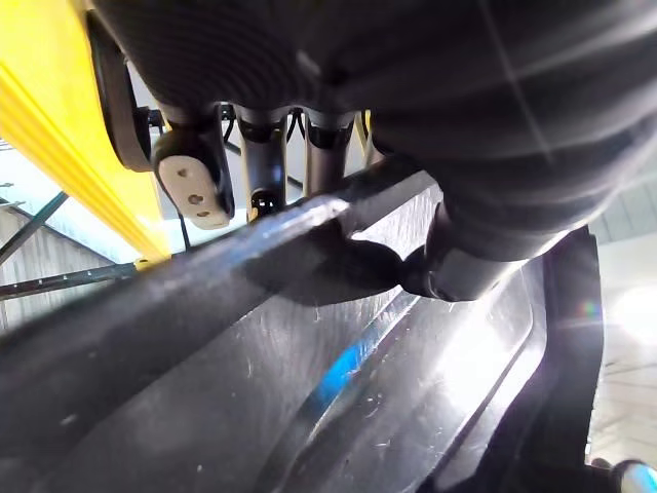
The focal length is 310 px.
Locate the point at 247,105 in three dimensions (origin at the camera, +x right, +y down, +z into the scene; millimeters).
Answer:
(-22, -37, 75)

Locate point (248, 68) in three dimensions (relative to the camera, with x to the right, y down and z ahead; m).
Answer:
(-0.019, -0.041, 0.067)

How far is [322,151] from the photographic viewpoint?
4.19 inches

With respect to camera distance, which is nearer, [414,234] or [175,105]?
[175,105]

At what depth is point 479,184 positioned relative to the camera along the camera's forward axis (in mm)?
65

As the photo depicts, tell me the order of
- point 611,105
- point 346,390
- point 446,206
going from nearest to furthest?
point 611,105, point 446,206, point 346,390

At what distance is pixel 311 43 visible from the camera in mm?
61

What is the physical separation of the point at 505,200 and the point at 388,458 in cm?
14.6

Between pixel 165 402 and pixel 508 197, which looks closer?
pixel 508 197

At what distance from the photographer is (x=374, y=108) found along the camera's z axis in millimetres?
64

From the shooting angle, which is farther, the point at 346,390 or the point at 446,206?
the point at 346,390

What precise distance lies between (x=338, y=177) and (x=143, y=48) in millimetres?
65

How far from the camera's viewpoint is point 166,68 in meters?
0.069

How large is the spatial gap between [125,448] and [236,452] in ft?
0.136

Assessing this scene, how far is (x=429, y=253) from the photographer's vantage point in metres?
0.095

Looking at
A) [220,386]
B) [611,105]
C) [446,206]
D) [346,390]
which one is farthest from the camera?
[346,390]

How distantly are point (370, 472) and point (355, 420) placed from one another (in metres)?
0.027

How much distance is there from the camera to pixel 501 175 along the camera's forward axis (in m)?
0.063

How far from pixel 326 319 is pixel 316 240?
0.037m

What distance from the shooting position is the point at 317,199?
0.100 meters

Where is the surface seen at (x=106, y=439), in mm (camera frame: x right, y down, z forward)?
(-61, 48, 82)

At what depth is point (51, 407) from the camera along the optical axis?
0.068 meters

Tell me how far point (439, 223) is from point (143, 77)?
0.271 ft
